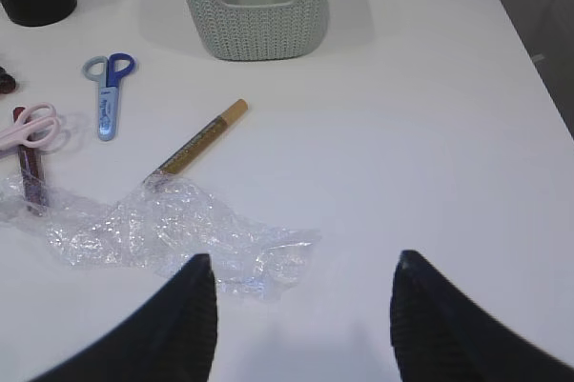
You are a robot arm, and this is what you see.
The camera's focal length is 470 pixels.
how do i move the hand so it points straight at the basket at pixel <259, 9>, left/right and up/down
Round it. 3 centimeters to the left, 3 centimeters up
Relative to my fingertips, how far to the side is the crinkled plastic sheet at pixel <168, 221>? Round it. 11 centimeters to the left
Distance from the end of the fingers to the gold pen at pixel <215, 129>, please. Round it. 34 centimeters
